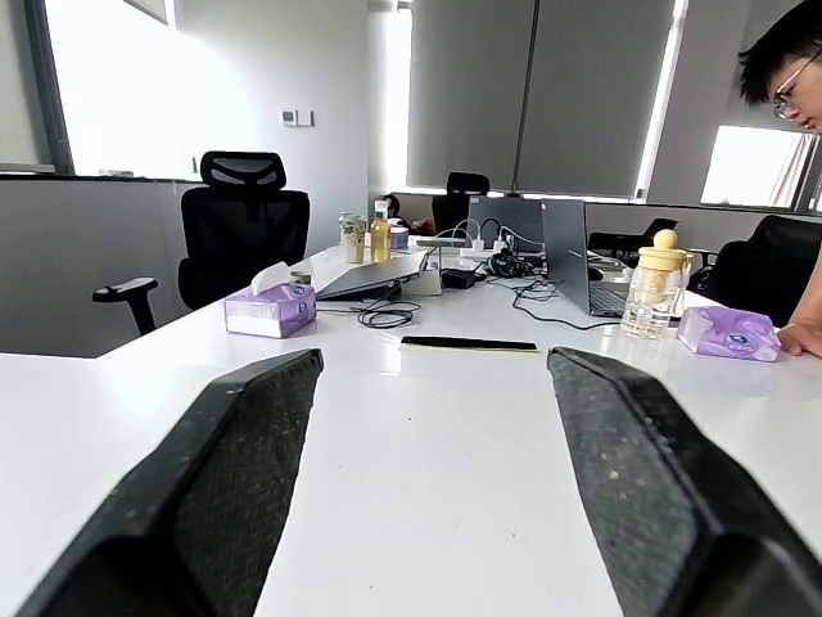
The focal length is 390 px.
Give me the width of the purple cardboard tissue box at <712, 330>, please. Use cm. Return JSON.
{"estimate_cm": 8.2}
Give the true size of the bottle at <658, 275> along its longest axis. Use cm. Return JSON.
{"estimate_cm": 18.1}
